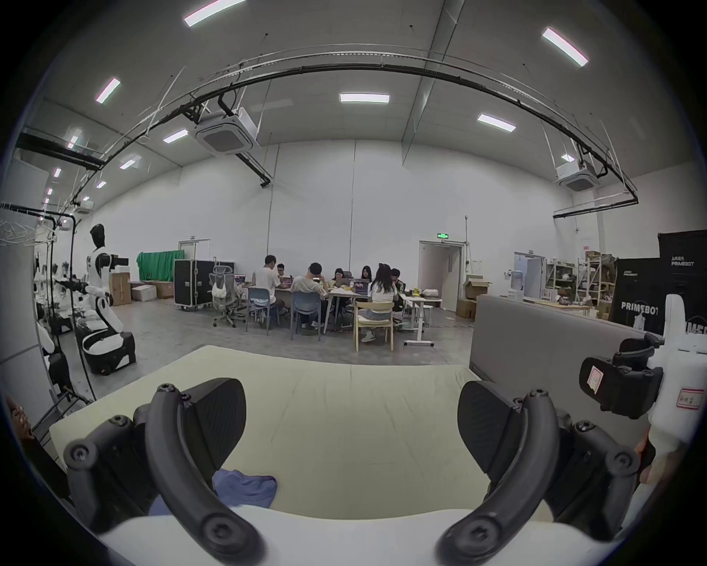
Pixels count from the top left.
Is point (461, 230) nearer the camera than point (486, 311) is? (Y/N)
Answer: N
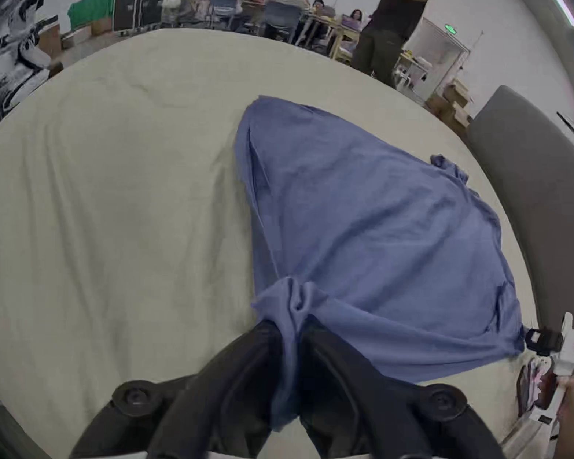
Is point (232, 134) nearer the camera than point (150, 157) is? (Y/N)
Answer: N
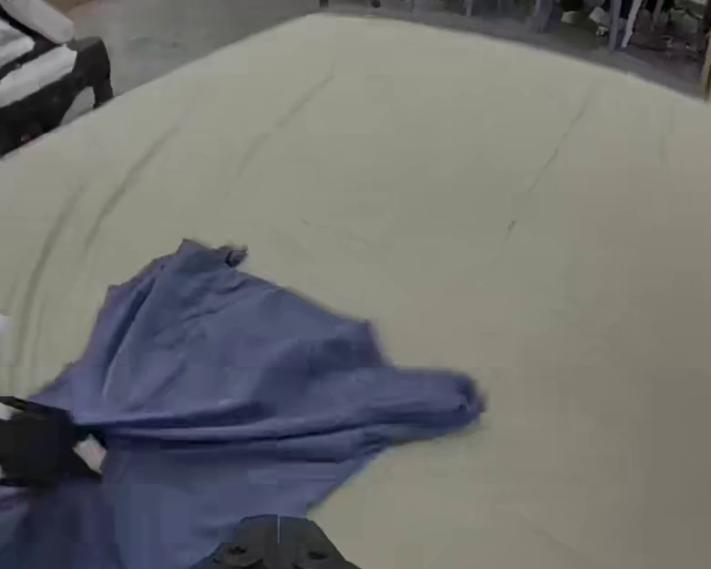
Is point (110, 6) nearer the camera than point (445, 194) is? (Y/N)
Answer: N
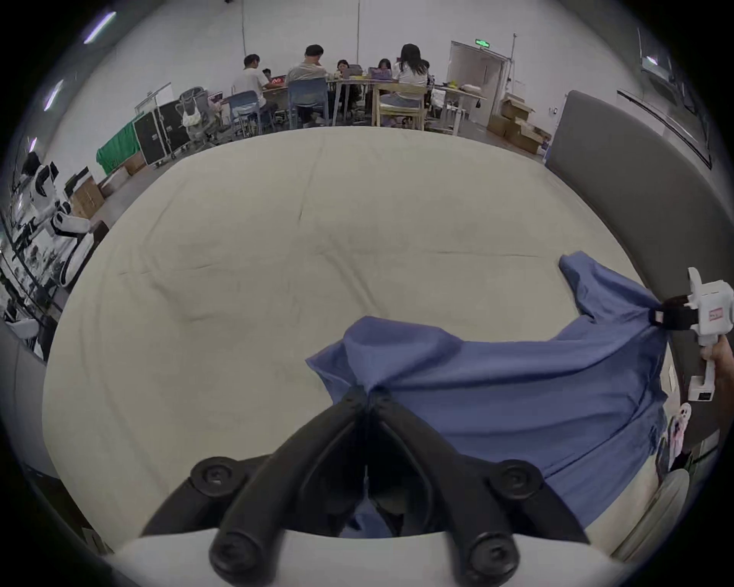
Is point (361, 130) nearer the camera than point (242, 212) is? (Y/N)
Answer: N
